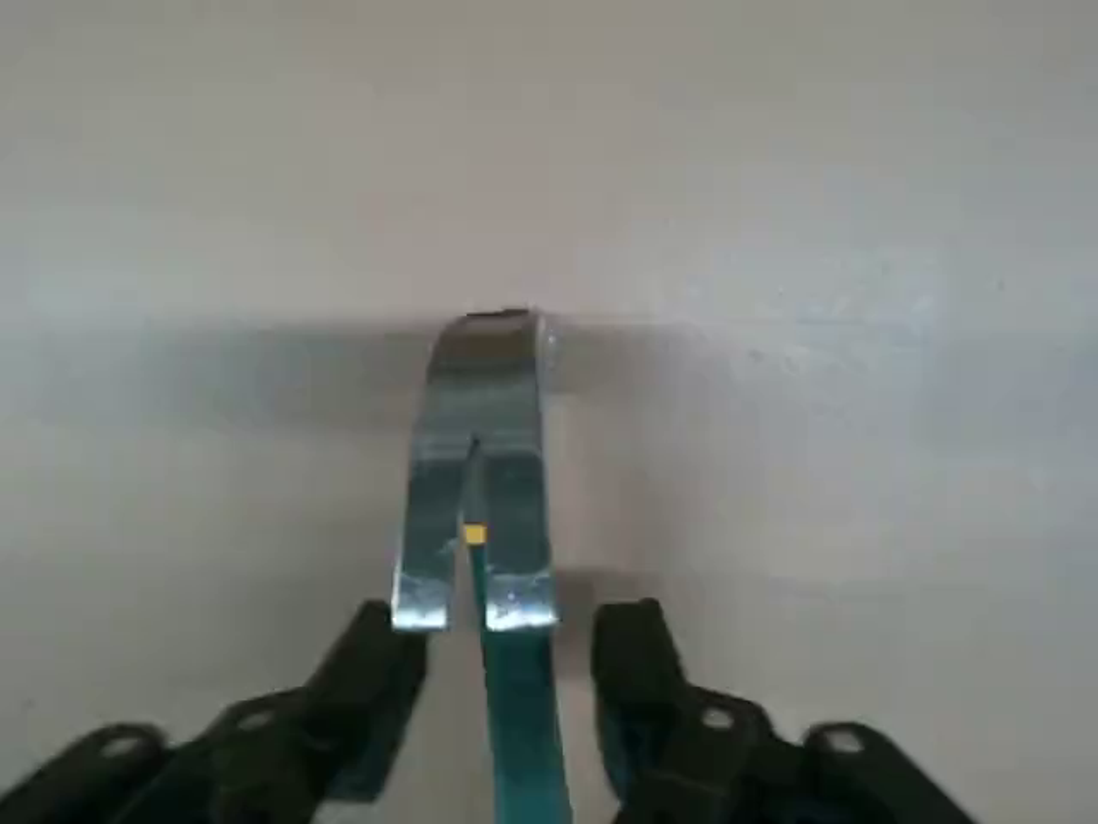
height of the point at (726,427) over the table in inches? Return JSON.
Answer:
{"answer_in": 0.0}
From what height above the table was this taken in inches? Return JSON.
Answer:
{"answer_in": 7.2}
